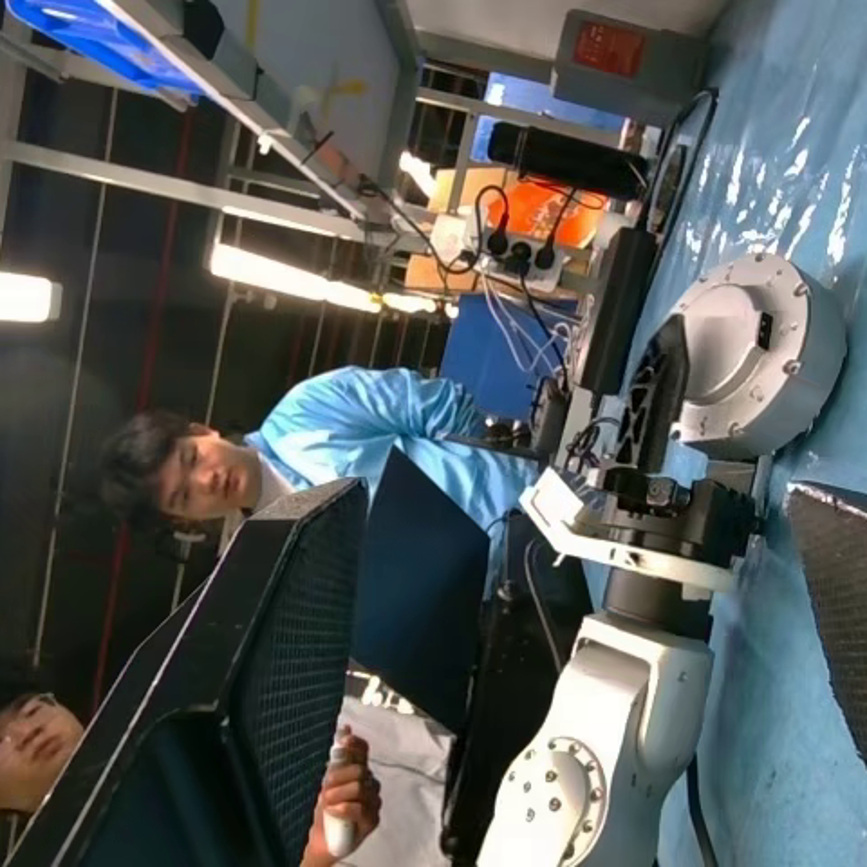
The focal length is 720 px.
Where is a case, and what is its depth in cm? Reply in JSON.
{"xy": [748, 354], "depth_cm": 28.8}
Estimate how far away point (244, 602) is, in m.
0.07
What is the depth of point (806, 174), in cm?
38.2
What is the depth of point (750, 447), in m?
0.31
